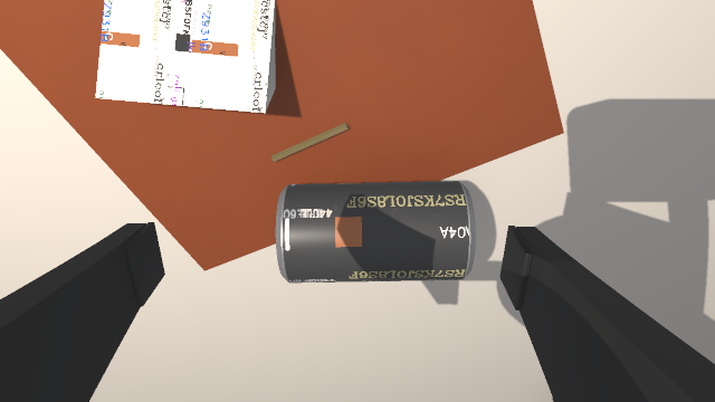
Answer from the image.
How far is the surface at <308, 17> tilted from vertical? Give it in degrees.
90 deg

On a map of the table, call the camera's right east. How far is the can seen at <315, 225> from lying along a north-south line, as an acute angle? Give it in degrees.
88 deg

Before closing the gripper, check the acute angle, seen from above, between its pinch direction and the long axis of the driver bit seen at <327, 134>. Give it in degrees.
26 deg

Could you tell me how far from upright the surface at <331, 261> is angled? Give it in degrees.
85 deg

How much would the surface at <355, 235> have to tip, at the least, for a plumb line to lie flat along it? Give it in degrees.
54 deg

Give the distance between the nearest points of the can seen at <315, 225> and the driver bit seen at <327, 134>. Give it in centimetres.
1.8 cm

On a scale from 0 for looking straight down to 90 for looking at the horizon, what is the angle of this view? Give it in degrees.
35 deg

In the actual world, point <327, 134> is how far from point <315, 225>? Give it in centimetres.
6.2 cm

